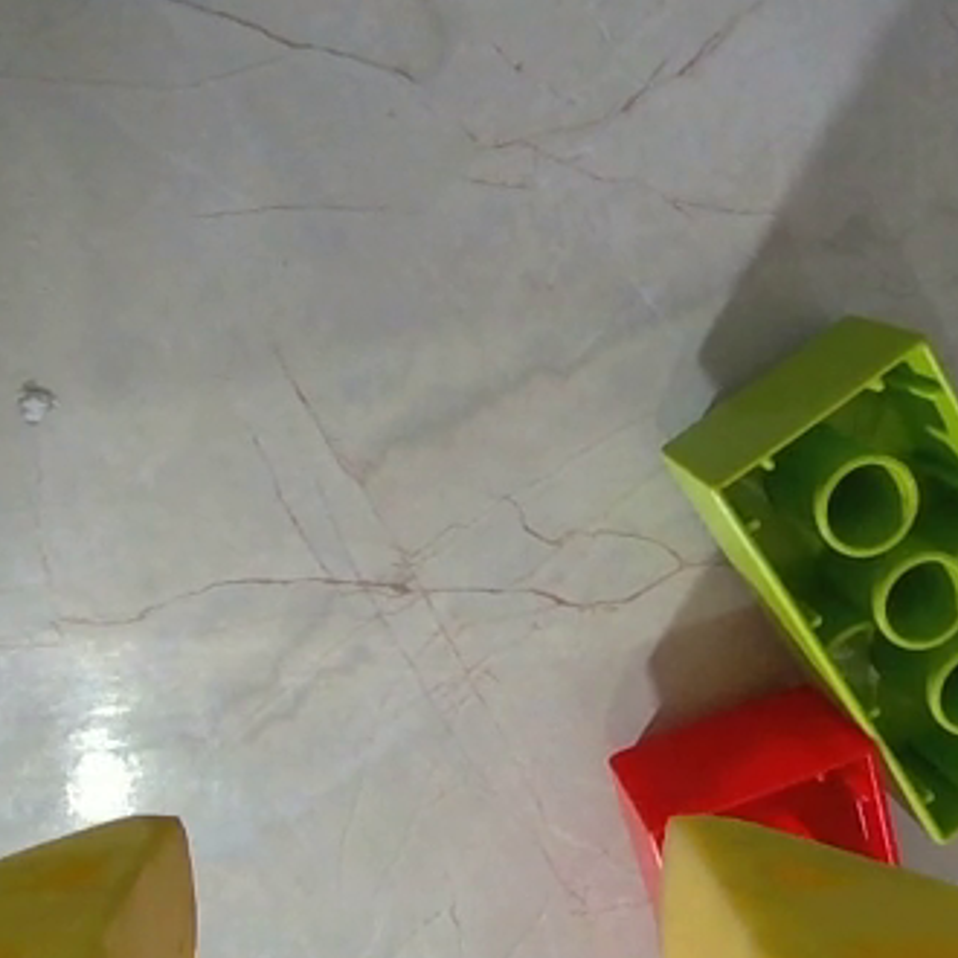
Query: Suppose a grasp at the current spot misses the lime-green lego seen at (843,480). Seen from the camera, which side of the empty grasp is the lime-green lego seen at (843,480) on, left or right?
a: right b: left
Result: a
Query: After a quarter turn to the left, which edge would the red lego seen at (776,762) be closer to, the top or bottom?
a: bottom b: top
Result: b
